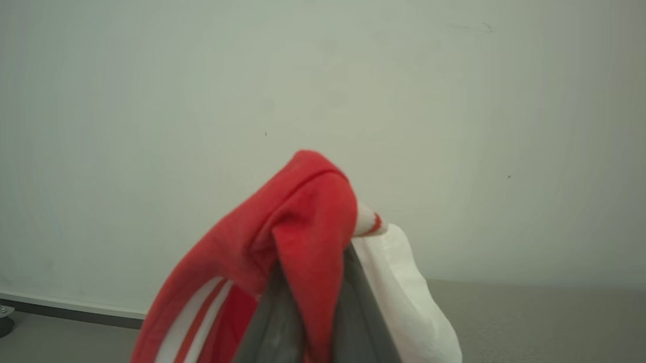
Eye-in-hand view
Input: The spot at (x=521, y=128) nearer to the lens than the spot at (x=26, y=163)?
Output: Yes.
Input: Tell me the distance between the camera and the spot at (x=578, y=93). No need to be exact.
Output: Approximately 22 in.
Input: What is the distance between the spot at (x=521, y=128) and the spot at (x=619, y=207), measured point to point? No need to be exact.
Output: Looks like 13 in.
Input: What is the true 3D distance from the spot at (x=494, y=38) to the spot at (x=578, y=93)? No need to be exact.
Output: About 8 in apart.
Input: What depth would a depth sensor at the camera report for the spot at (x=494, y=38)? No need to be exact.
Output: I'd estimate 22 in.
Input: When you look at this picture and think about how far things are from the camera, which would you say is nearer, the spot at (x=619, y=207) or the spot at (x=510, y=353)?
Output: The spot at (x=510, y=353) is closer.
Input: What is the depth value of the spot at (x=276, y=146)? No need to be exact.
Output: 26 in or so.
